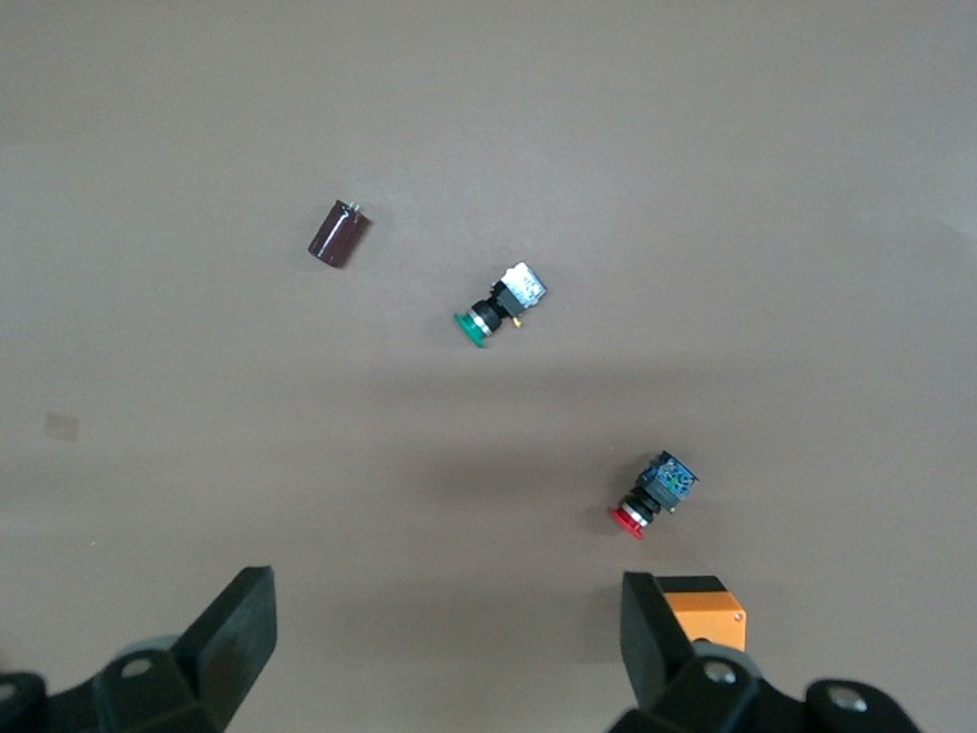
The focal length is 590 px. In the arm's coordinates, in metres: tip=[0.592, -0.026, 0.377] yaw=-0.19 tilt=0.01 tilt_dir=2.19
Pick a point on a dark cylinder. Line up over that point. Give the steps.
Dark cylinder: at (333, 243)
Where the gripper would land: (479, 389)
Offset right in the image ≈ -0.121 m
Offset up in the image ≈ 0.131 m
Image right, in the arm's axes = (cos(yaw), sin(yaw)) = (cos(-0.19), sin(-0.19)) = (0.982, -0.189)
Image up, in the arm's axes = (-sin(yaw), cos(yaw)) = (0.189, 0.982)
Move = offset right * image right + offset up * image up = -0.121 * (0.982, -0.189) + 0.131 * (0.189, 0.982) = (-0.094, 0.152) m
Goal = tip + move = (0.592, -0.026) + (-0.094, 0.152) = (0.498, 0.126) m
Length of the move = sqrt((-0.094)^2 + 0.152^2) = 0.179 m
Already lined up (within 0.02 m)? 0.179 >= 0.02, so no
